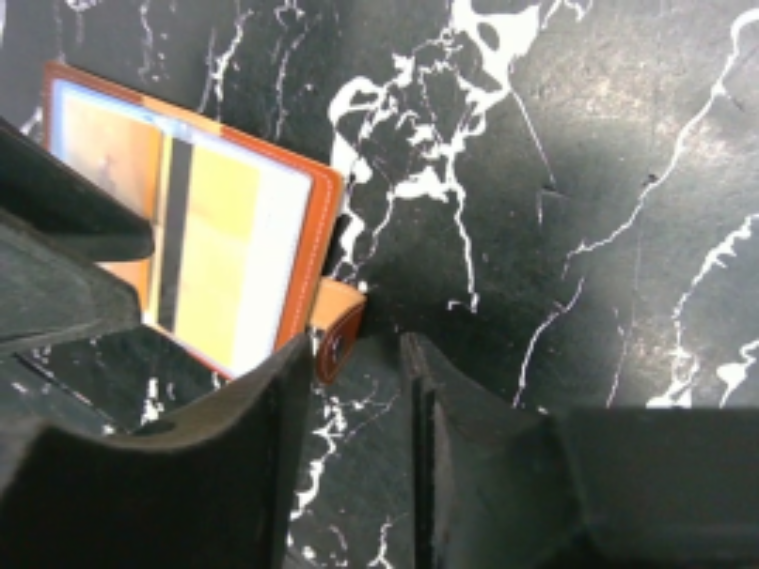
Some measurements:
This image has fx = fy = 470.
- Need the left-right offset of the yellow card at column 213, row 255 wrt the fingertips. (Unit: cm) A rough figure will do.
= left by 6
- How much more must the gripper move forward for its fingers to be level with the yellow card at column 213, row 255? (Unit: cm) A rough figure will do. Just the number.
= 5
